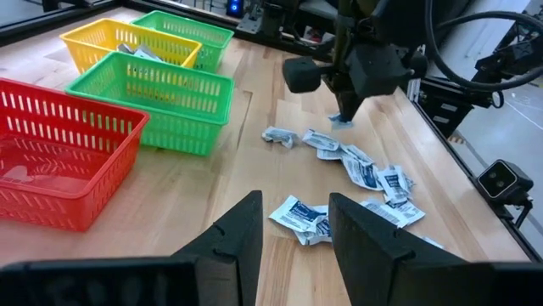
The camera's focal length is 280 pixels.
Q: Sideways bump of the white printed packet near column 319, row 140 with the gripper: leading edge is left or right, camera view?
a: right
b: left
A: a
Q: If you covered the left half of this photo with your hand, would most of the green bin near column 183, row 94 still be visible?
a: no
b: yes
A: a
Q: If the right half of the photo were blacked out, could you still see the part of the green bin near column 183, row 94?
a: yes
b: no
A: a
